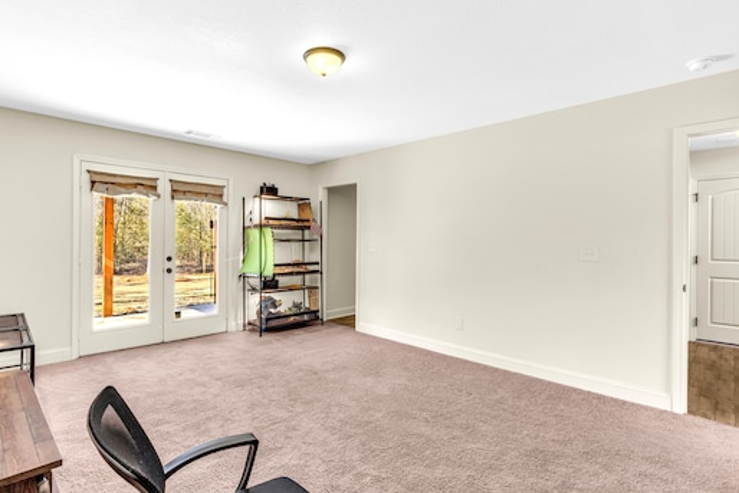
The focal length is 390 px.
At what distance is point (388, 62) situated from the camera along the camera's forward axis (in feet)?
8.62

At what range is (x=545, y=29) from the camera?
2275mm

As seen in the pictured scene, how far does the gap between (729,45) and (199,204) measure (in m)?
4.92

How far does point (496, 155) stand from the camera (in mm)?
4034

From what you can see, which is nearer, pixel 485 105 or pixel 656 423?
pixel 656 423

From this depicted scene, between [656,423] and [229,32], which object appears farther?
[656,423]

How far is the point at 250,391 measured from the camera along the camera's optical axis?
3.18m

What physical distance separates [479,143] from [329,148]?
72.5 inches

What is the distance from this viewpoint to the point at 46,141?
3618 millimetres

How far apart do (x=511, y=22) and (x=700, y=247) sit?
14.8ft

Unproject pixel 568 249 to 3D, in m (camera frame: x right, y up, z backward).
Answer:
(1.72, -0.02, -3.59)

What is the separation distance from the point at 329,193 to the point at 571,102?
357cm

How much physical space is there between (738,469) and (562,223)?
76.8 inches

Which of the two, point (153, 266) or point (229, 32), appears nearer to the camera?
point (229, 32)

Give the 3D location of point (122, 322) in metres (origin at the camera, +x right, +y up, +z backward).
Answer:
(-2.76, -0.85, -4.21)

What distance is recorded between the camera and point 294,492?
4.23 feet

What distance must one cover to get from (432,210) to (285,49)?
8.56 ft

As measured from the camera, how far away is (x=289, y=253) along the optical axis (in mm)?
5847

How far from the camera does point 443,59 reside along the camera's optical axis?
2.61m

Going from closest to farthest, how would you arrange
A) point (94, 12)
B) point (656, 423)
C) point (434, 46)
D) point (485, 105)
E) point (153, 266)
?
point (94, 12), point (434, 46), point (656, 423), point (485, 105), point (153, 266)

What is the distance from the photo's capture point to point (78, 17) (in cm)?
200

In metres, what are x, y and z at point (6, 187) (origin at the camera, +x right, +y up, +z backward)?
(-3.36, 0.54, -3.40)

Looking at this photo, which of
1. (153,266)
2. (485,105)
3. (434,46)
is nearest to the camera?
(434,46)
